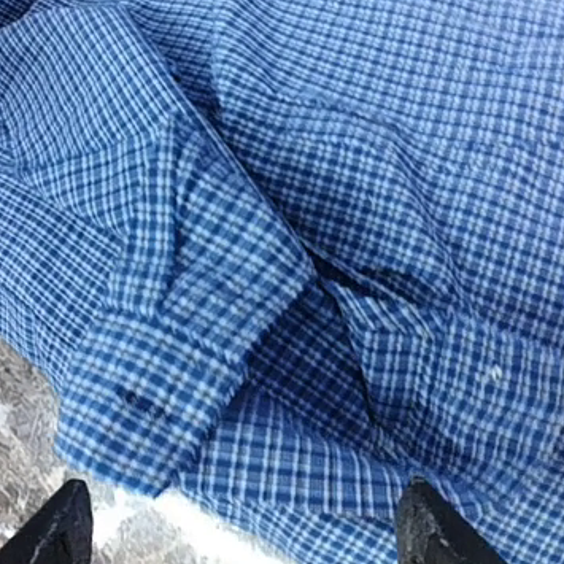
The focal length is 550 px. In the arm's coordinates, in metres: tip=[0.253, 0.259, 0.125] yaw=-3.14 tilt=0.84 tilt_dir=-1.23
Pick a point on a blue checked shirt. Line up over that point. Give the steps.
Blue checked shirt: at (347, 166)
Going straight down, the gripper lands at: (327, 469)
Offset right in the picture: about 0.007 m
Offset up in the picture: about 0.113 m
Picture right, in the arm's axes = (cos(yaw), sin(yaw)) = (cos(-3.14), sin(-3.14)) = (-1.000, -0.002)
Picture up, in the arm's axes = (-sin(yaw), cos(yaw)) = (0.002, -1.000)
Move = offset right * picture right + offset up * picture up = 0.007 * (-1.000, -0.002) + 0.113 * (0.002, -1.000) = (-0.007, -0.113) m
Goal = tip + move = (0.253, 0.259) + (-0.007, -0.113) = (0.246, 0.146) m
Distance to move = sqrt((-0.007)^2 + (-0.113)^2) = 0.113 m
Lined up to begin with (within 0.02 m)? 0.113 >= 0.02, so no
